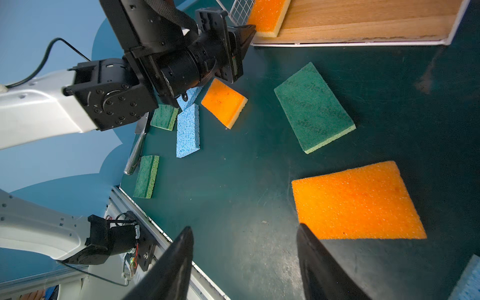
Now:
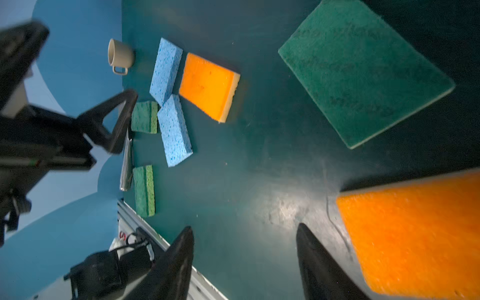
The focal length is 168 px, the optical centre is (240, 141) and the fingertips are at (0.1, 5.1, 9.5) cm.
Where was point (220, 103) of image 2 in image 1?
[230, 115]
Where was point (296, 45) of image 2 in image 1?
[284, 88]
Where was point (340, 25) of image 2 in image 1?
[308, 83]
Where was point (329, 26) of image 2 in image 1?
[303, 82]
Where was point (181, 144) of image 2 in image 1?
[193, 140]
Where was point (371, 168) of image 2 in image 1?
[315, 166]
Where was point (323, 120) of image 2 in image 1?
[293, 134]
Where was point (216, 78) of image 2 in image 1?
[231, 98]
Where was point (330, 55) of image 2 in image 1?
[301, 98]
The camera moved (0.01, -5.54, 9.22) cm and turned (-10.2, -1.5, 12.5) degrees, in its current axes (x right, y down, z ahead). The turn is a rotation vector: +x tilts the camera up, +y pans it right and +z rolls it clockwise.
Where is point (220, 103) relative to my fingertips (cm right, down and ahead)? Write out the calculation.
In image 1: (230, 115)
Lens distortion: small
Without the rotation = (230, 115) rotated by (10.2, 1.5, -12.5) degrees = (225, 86)
Disparity in y = 86 − 103 = -17 px
Pixels from centre = 86 − 141 = -55 px
Depth = (focal length × move down − pixels from centre × move ahead) / disparity = (168 × (-5.54) − (-55) × 9.22) / (-17) = (-930.72 − (-507.1)) / (-17) = -423.62 / (-17) = 24.9 cm
Right of the camera ≈ -3.0 cm
Down from the camera ≈ -5.2 cm
Offset = (right, down, depth) − fingertips = (-3.0, -5.2, 24.9) − (0.1, 5.1, 9.5) = (-3.1, -10.3, 15.4) cm
Would the fingertips close on that exact spot? no
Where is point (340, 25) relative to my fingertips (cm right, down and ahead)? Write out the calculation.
In image 1: (308, 83)
Lens distortion: small
Without the rotation = (308, 83) rotated by (10.2, 1.5, -12.5) degrees = (301, 30)
Disparity in x = 301 − 340 = -39 px
Pixels from centre = 301 − 240 = 61 px
Depth = (focal length × move right − pixels from centre × move ahead) / disparity = (168 × 0.01 − 61 × 9.22) / (-39) = (1.68 − 562.42) / (-39) = -560.74 / (-39) = 14.4 cm
Right of the camera ≈ 8.6 cm
Down from the camera ≈ -9.2 cm
Offset = (right, down, depth) − fingertips = (8.6, -9.2, 14.4) − (0.1, 5.1, 9.5) = (8.5, -14.3, 4.9) cm
Would the fingertips close on that exact spot? no
